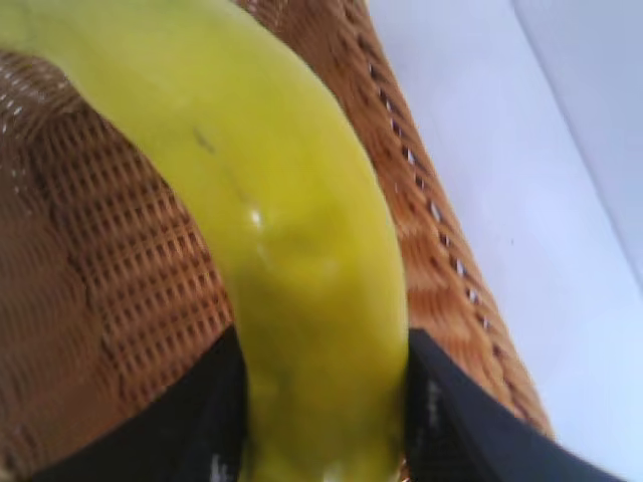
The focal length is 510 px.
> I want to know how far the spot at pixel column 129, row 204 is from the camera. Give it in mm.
243 mm
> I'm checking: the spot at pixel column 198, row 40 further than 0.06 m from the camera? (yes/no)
Yes
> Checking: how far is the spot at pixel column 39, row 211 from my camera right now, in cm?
23.2 cm
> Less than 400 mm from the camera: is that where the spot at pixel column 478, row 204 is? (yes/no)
Yes
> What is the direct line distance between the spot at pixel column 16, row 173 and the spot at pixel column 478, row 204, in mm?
239 mm
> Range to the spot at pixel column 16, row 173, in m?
0.231 m
